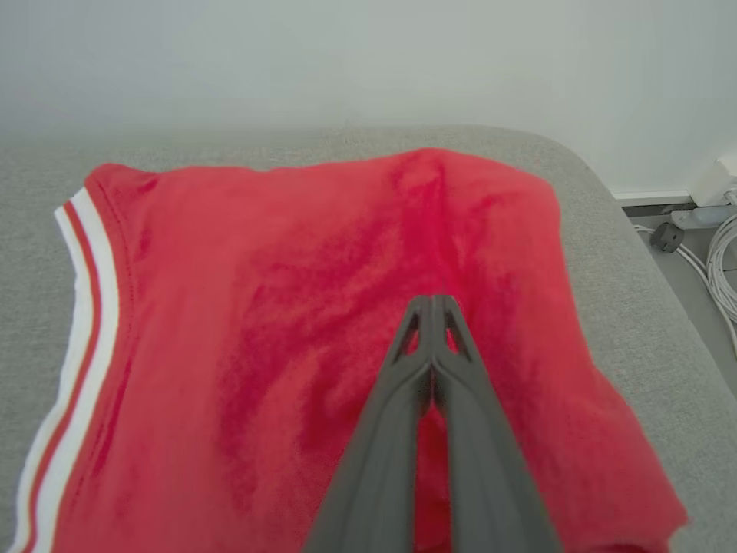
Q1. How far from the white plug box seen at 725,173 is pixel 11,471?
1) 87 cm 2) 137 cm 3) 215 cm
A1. 1

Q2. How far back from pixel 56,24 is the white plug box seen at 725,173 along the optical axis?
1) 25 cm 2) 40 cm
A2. 1

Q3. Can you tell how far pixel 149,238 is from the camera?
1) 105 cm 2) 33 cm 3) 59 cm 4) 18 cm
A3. 4

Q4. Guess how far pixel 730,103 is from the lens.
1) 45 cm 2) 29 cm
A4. 1

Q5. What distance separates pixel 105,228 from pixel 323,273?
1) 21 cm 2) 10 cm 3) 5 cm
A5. 2

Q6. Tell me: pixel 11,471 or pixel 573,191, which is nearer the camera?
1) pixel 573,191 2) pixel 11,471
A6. 2

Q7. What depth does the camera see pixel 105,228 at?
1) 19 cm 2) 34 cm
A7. 1

